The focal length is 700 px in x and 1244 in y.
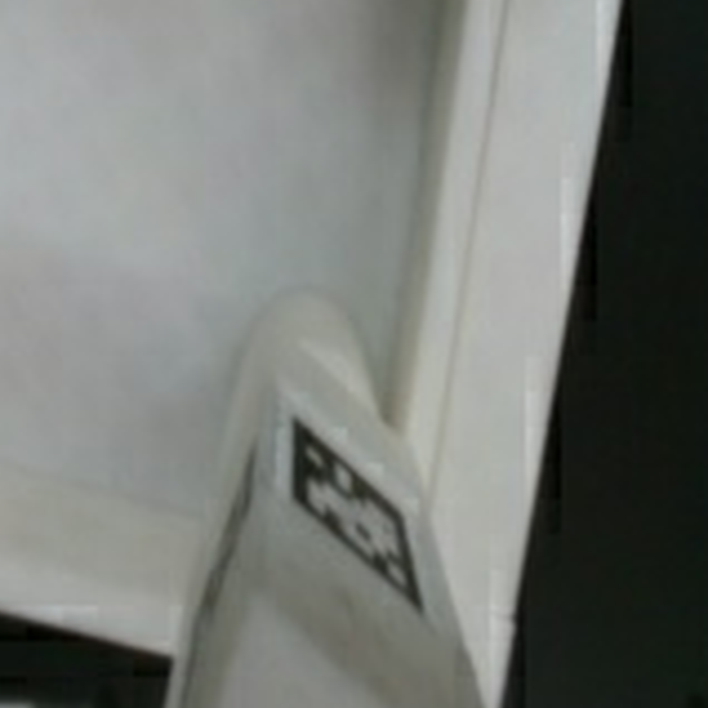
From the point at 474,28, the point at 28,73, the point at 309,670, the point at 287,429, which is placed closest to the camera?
the point at 309,670

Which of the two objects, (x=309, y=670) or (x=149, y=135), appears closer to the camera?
(x=309, y=670)

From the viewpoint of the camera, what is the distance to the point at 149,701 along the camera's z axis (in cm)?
17.5

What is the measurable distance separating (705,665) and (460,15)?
0.399 ft

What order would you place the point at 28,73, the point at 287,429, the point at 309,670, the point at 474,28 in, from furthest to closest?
the point at 28,73 > the point at 474,28 > the point at 287,429 > the point at 309,670

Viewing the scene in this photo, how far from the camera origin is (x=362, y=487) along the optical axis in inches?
3.61

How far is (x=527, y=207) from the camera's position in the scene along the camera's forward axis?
132 mm

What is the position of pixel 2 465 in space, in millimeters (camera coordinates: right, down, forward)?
(-80, 14, 160)

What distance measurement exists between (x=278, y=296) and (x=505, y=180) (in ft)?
0.176

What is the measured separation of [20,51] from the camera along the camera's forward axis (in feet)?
0.481

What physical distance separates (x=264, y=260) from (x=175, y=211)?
0.020 m

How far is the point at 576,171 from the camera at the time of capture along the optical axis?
5.17 inches

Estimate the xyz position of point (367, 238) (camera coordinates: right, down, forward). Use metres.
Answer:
(0.003, -0.015, 0.157)

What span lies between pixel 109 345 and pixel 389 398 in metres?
0.063

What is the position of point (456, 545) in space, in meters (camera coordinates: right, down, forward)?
(0.021, 0.022, 0.141)

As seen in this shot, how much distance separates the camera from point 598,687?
0.182 meters

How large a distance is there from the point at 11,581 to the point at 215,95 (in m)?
0.069

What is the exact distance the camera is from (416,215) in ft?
0.505

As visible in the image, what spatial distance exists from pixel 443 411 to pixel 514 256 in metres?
0.021

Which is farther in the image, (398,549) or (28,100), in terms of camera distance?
(28,100)

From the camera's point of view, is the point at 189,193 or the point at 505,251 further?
the point at 189,193

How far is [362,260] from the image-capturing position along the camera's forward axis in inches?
6.21

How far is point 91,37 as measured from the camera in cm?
14.7
